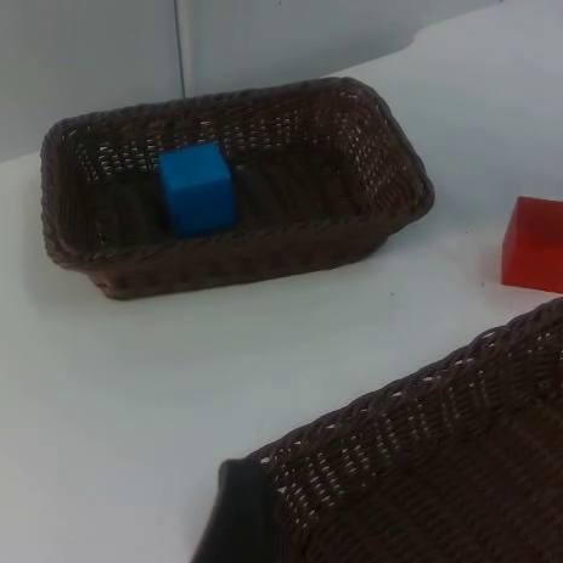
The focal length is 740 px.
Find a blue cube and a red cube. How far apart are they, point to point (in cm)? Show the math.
Blue cube: at (197, 187), depth ≈ 58.4 cm
Red cube: at (535, 243), depth ≈ 54.2 cm
Offset across the image ≈ 24.7 cm
Depth offset = 58.4 - 54.2 = 4.2 cm
Total distance = √(offset across the image² + depth offset²) = √(24.7² + 4.2²) = 25.1 cm
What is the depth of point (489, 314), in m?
0.559
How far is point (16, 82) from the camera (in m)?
0.690
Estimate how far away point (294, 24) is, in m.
0.774
